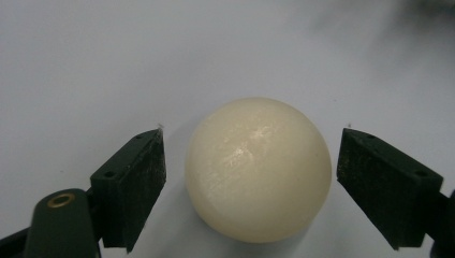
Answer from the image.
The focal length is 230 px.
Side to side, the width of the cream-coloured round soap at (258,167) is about 0.061 m.
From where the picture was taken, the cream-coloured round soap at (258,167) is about 0.098 m away.
